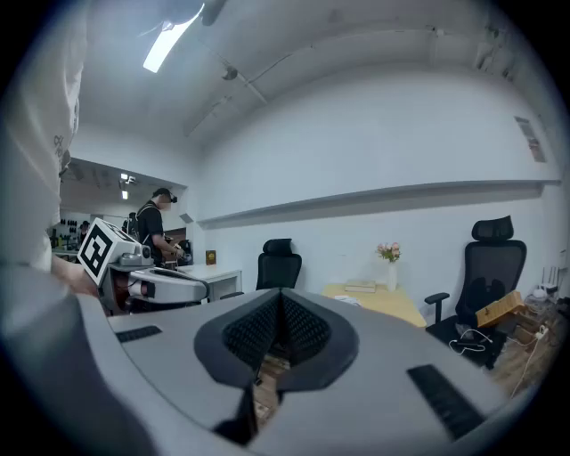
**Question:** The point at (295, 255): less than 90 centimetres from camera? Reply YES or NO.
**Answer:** NO.

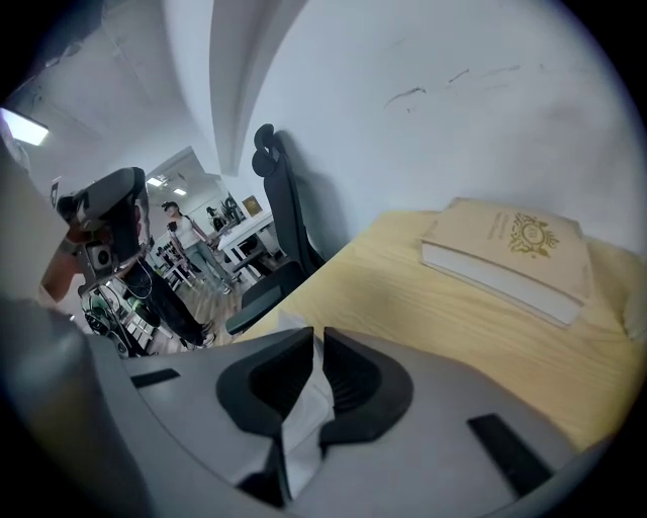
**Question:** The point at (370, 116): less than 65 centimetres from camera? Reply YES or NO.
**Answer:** YES.

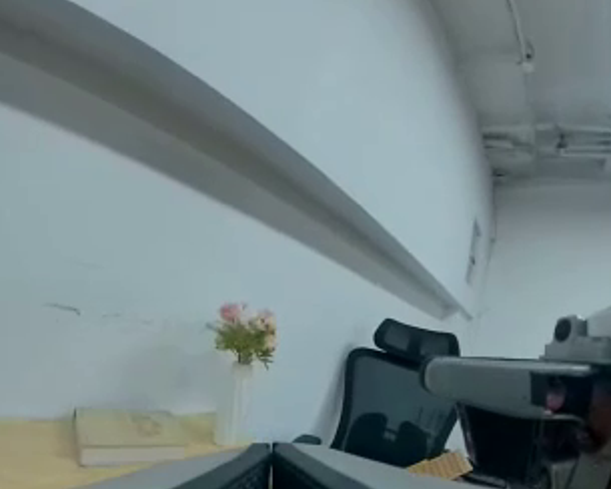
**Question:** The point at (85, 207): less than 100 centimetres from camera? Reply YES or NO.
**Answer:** YES.

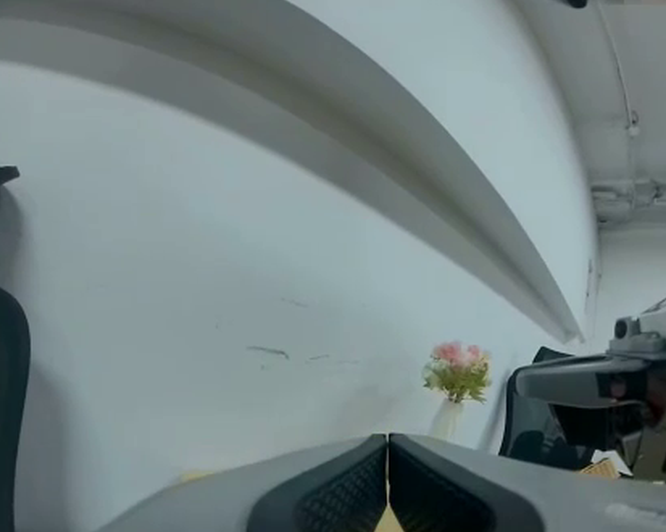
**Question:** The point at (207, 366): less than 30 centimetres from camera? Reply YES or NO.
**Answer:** NO.

